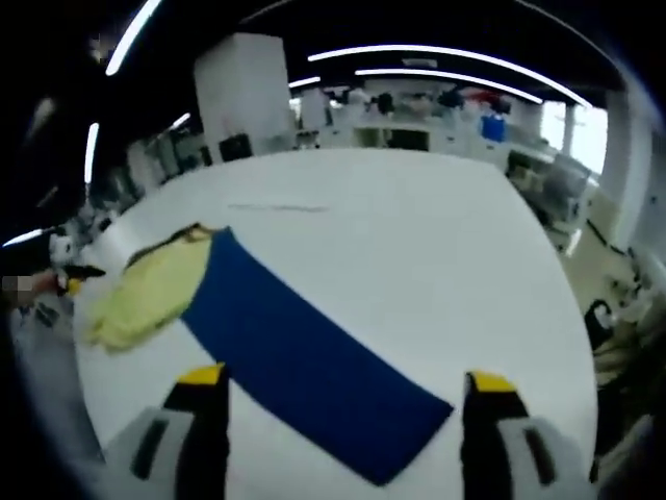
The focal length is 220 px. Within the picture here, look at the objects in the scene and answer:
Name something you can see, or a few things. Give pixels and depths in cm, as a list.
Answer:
- blue template (307, 365): 17.8 cm

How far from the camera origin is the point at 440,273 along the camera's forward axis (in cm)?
24.8

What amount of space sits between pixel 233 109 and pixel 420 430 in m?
3.248

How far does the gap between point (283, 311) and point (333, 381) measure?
3.80 inches

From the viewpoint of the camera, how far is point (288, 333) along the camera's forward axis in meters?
0.205

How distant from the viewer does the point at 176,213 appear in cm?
56.6

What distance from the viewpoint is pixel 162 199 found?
2.716ft

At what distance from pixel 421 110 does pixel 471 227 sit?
5704 mm

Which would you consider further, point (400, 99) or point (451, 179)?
point (400, 99)

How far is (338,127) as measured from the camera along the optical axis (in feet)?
6.435

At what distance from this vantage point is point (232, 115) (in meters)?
2.068

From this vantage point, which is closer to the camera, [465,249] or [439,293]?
[439,293]

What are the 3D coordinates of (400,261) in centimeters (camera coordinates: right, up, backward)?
(7.2, 0.8, -27.0)

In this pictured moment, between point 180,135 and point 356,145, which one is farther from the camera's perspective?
point 180,135

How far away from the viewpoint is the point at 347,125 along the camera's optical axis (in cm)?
196.6

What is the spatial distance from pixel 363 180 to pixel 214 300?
431 millimetres

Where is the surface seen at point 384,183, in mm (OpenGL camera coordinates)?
(99, 200, -485)

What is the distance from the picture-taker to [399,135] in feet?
8.300
